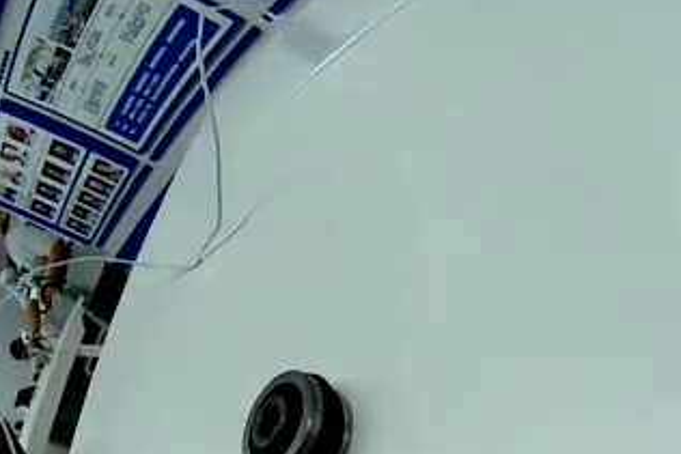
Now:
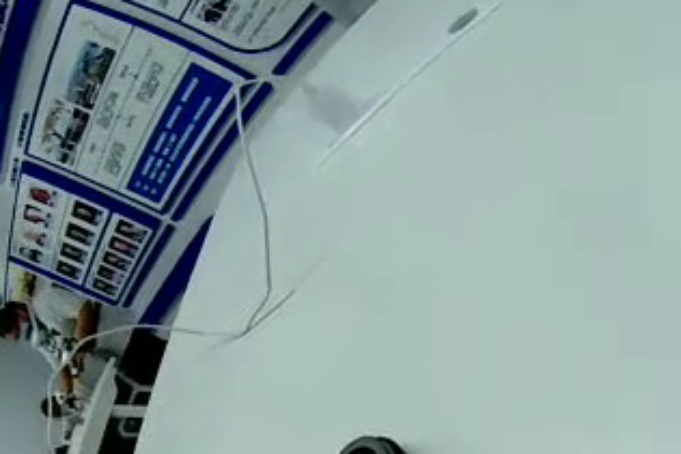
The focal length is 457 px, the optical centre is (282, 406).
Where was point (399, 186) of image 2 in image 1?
[365, 113]
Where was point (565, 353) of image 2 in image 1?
[531, 285]
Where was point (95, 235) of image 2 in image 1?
[72, 174]
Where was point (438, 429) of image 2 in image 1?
[376, 367]
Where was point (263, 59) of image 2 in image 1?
[254, 3]
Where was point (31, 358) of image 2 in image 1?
[1, 295]
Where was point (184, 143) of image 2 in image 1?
[166, 83]
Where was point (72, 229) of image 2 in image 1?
[48, 167]
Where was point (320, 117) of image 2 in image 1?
[291, 50]
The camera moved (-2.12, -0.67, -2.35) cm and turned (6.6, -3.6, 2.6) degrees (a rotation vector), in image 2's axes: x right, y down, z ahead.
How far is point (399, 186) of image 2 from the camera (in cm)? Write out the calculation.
Match in image 1: (365, 113)
Lens distortion: too large to triangulate
Depth: about 28.6 cm
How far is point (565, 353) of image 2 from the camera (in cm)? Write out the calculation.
Match in image 1: (531, 285)
Lens distortion: too large to triangulate
Depth: about 13.6 cm
